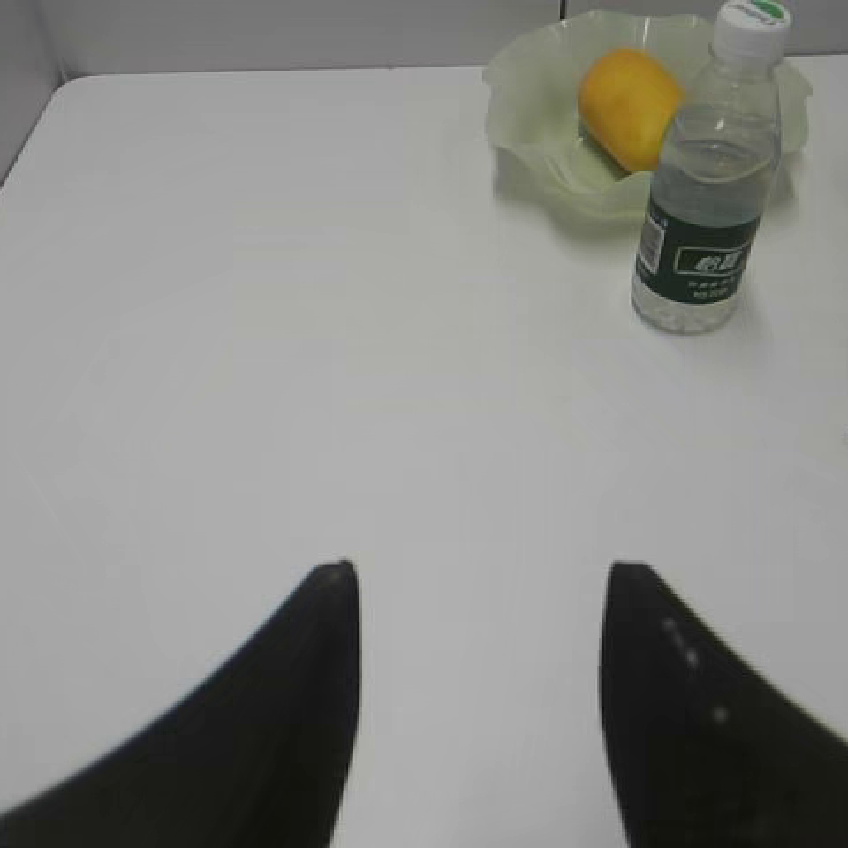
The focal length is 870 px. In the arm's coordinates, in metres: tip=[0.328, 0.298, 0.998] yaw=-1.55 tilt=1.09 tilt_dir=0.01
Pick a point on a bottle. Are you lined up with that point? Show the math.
Bottle: pixel (719, 154)
Going straight down, the gripper lands: below the picture
Offset right in the picture ≈ 0.119 m
Offset up in the picture ≈ 0.305 m
Picture right, in the arm's axes = (cos(yaw), sin(yaw)) = (cos(-1.55), sin(-1.55)) = (0.021, -1.000)
Picture up, in the arm's axes = (-sin(yaw), cos(yaw)) = (1.000, 0.021)
Move = offset right × picture right + offset up × picture up = 0.119 × (0.021, -1.000) + 0.305 × (1.000, 0.021) = (0.307, -0.113) m
Goal = tip + move = (0.328, 0.298) + (0.307, -0.113) = (0.635, 0.185) m
Distance to move = √(0.307² + (-0.113)²) = 0.327 m
Lined up (within 0.02 m)? 0.327 ≥ 0.02, so no
